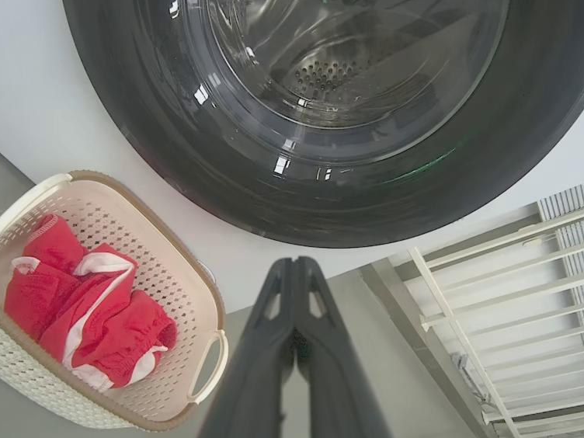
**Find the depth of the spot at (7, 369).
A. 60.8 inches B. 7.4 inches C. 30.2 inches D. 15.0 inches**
D

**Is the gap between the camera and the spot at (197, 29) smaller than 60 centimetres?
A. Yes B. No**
A

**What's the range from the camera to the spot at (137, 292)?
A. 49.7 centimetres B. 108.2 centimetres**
A

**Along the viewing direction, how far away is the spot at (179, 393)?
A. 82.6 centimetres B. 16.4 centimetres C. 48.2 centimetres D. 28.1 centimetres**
C

